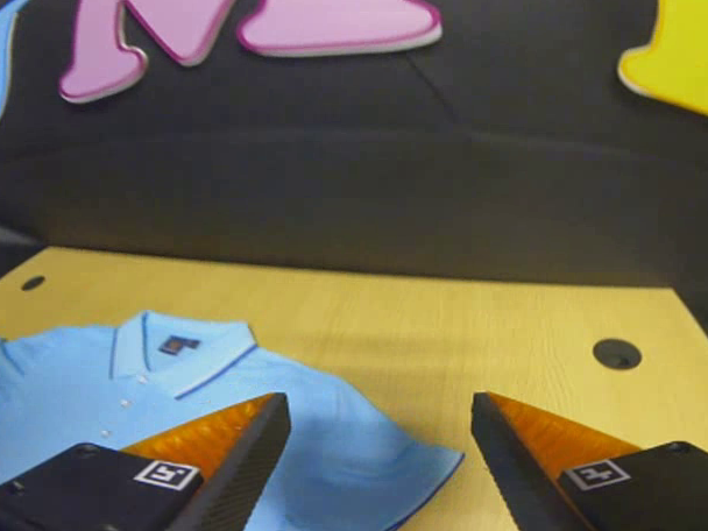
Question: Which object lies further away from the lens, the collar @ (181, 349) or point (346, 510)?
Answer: The more distant is the collar @ (181, 349).

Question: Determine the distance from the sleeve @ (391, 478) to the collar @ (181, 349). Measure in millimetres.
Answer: I get 256mm.

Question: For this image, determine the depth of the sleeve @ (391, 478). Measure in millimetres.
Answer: It's roughly 213mm from the lens.

